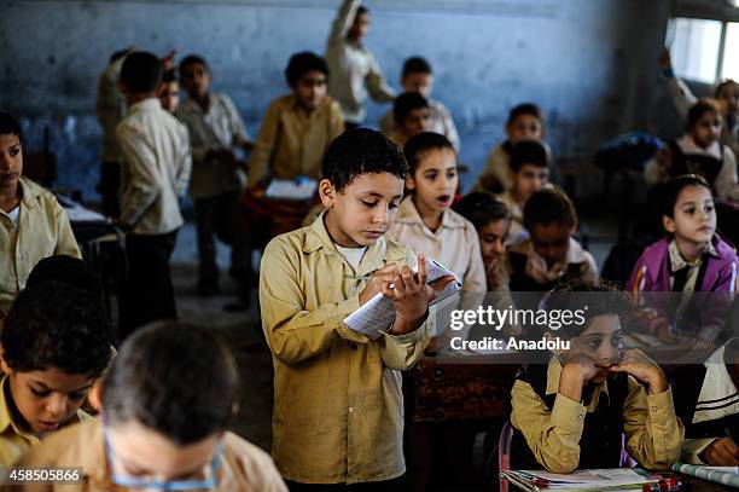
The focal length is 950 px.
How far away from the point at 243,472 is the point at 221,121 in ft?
15.8

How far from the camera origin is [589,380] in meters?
2.27

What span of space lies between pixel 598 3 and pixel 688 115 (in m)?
3.52

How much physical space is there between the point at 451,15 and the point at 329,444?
266 inches

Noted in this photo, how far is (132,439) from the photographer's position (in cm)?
124

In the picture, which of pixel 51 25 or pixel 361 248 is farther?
pixel 51 25

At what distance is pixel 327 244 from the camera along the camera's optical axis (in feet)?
7.32

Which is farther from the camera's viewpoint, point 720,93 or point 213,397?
point 720,93

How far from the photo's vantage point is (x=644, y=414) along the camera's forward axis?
2.33m

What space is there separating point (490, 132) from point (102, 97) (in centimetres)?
383

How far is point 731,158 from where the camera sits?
548 centimetres

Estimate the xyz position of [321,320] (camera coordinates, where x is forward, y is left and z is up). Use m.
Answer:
(2.11, 0.11, -0.17)

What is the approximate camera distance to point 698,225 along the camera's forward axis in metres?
3.43

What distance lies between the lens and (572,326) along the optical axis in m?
2.41

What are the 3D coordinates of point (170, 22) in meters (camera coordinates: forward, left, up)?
(7.74, 1.62, 1.83)

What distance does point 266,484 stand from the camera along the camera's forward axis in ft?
4.76

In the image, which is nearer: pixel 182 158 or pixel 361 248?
pixel 361 248

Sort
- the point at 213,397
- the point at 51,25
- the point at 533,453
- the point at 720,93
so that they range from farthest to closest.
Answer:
the point at 51,25 → the point at 720,93 → the point at 533,453 → the point at 213,397

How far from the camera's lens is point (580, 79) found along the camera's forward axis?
29.1 ft

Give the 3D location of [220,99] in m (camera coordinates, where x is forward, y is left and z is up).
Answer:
(6.11, 0.96, 0.94)

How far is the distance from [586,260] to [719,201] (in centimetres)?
142

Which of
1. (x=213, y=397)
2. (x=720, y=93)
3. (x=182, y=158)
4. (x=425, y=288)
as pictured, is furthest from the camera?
(x=720, y=93)

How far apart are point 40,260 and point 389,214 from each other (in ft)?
3.65
